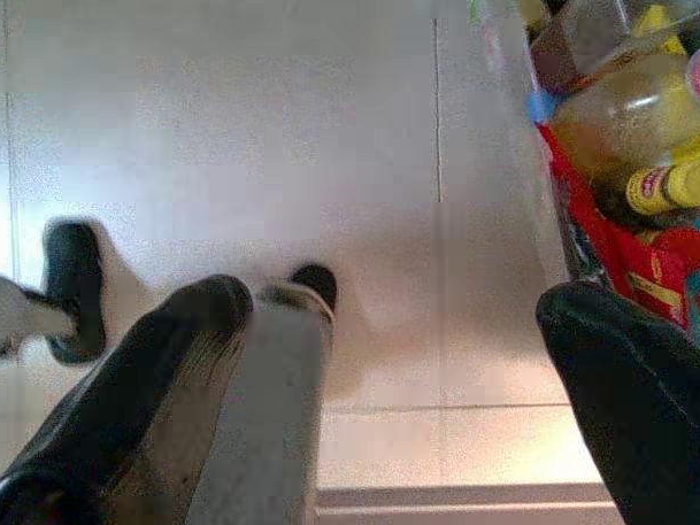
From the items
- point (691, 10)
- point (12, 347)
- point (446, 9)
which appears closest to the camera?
point (691, 10)

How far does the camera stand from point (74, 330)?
1.930 ft

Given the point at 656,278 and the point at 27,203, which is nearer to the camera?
the point at 656,278

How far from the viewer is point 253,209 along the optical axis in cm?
61.3

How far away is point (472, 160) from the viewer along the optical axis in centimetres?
60.3

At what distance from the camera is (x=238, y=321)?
0.096m

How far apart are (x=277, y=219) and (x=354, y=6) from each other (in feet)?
0.965

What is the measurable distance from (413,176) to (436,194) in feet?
0.127

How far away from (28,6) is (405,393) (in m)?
0.705

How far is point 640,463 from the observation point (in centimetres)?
7.2

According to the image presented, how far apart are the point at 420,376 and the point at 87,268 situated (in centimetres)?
46.5

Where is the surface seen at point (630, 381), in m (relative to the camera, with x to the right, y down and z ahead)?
(0.044, 0.019, 0.072)

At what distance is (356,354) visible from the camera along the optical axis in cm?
62.7

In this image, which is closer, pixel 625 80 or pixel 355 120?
pixel 625 80

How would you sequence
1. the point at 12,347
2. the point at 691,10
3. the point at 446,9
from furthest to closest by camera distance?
1. the point at 446,9
2. the point at 12,347
3. the point at 691,10

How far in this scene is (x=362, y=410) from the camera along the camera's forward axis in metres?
0.632

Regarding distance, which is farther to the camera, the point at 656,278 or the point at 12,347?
the point at 12,347

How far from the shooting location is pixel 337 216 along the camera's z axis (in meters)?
0.612

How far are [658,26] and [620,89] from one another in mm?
46

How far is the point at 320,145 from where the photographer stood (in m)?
0.605

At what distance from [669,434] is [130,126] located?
2.196 feet

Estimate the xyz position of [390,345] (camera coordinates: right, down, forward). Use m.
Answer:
(0.054, 0.111, 0.626)

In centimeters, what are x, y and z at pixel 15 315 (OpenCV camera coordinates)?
(-34.1, 5.4, 47.7)
